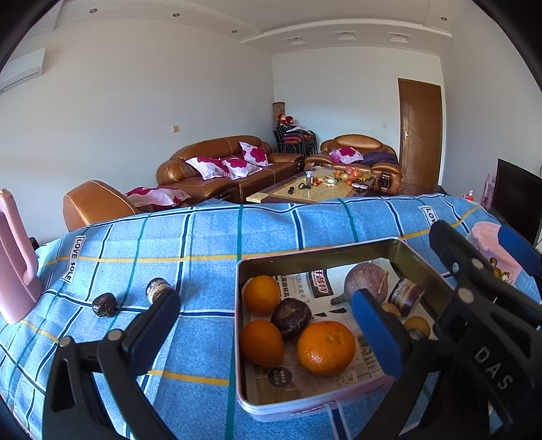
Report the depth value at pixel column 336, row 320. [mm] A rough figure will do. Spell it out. One hundred eighty-three millimetres.
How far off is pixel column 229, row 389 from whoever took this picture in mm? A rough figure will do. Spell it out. One hundred twenty-nine millimetres.
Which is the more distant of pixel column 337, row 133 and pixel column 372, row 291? Pixel column 337, row 133.
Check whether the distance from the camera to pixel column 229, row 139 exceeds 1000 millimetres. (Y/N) Y.
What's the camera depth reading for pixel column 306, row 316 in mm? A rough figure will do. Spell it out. One hundred fifty-nine millimetres.
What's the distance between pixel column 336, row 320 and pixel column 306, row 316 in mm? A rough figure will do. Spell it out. Forty-seven millimetres.
